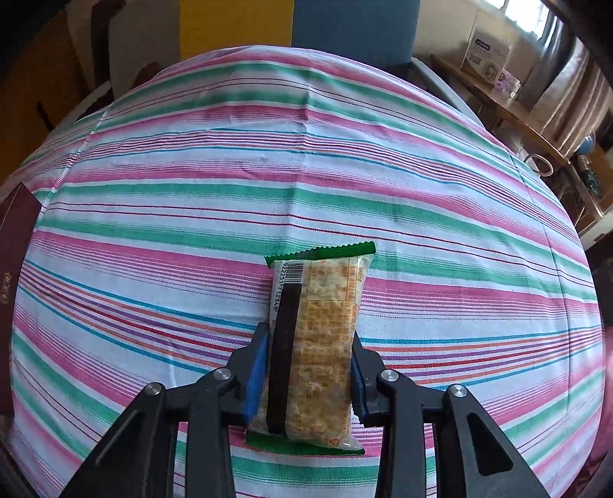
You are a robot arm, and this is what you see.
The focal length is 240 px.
**Question:** Of the surface at [407, 254] and the surface at [458, 173], which has the smaller depth?
A: the surface at [458, 173]
B: the surface at [407, 254]
**Answer:** B

**Question:** Camera distance of the surface at [461, 348]?
A: 3.1 inches
B: 5.0 inches
C: 8.2 inches
**Answer:** B

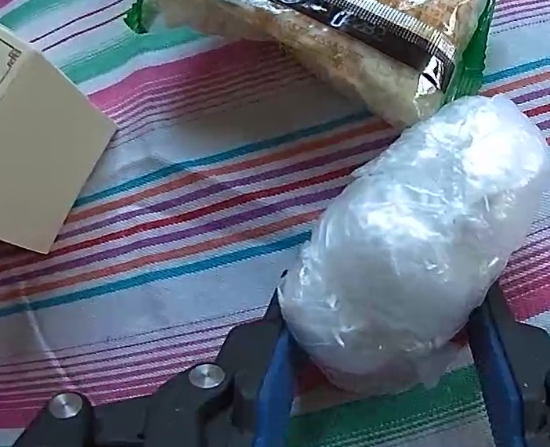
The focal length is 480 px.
**Question:** Of the surface at [536, 304] and the surface at [61, 159], which has the smaller depth?
A: the surface at [61, 159]
B: the surface at [536, 304]
**Answer:** B

**Question:** Camera distance of the surface at [41, 161]?
A: 11.1 inches
B: 5.2 inches
**Answer:** B

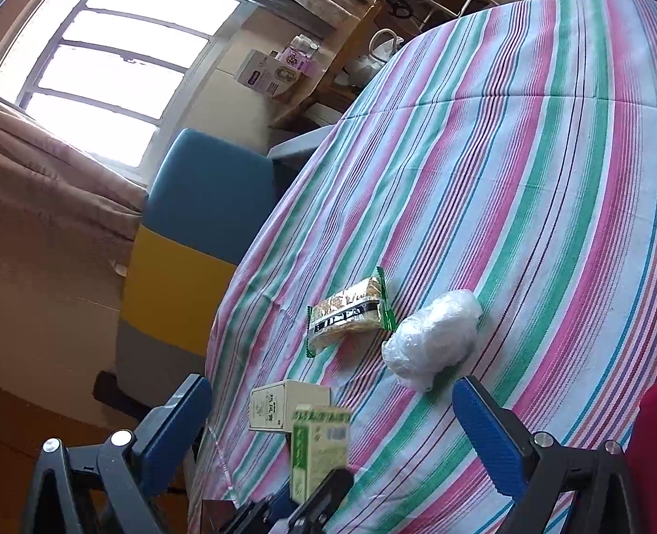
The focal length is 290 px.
**Question:** Of the surface at [532, 302] and the surface at [160, 252], which has the smaller depth?
A: the surface at [532, 302]
B: the surface at [160, 252]
**Answer:** A

**Question:** Camera distance of the surface at [94, 366]?
A: 41.9 inches
B: 82.8 inches
**Answer:** A

